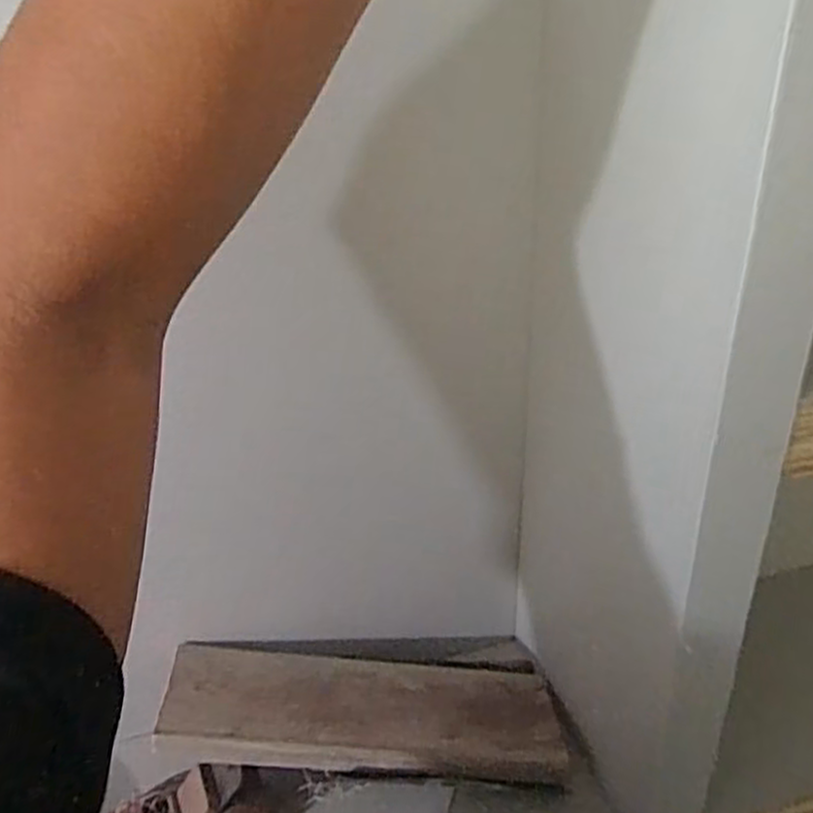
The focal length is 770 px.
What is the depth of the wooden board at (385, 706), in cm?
47.4
